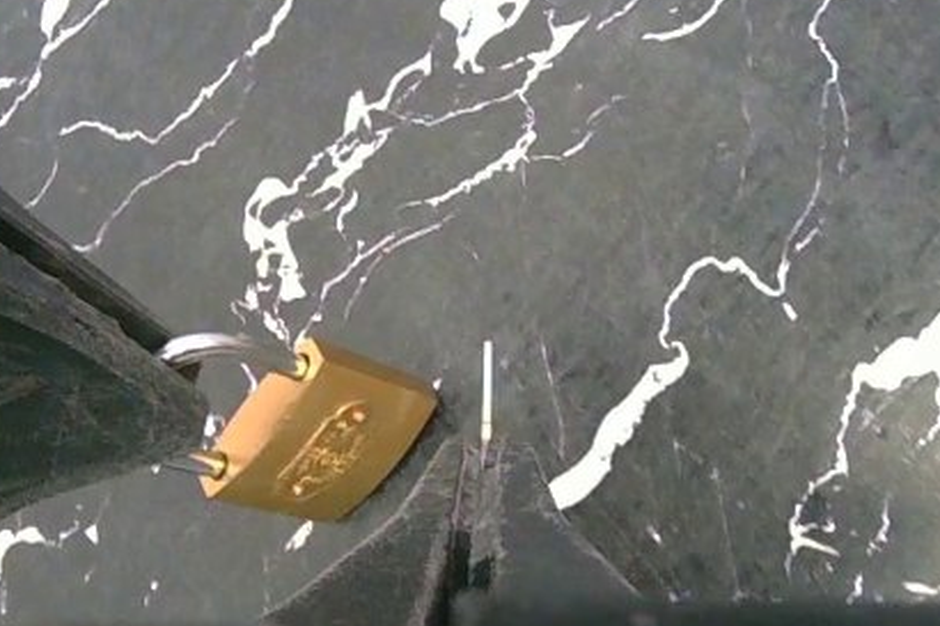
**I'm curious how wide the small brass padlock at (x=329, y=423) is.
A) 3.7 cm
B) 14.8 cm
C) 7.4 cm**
A)

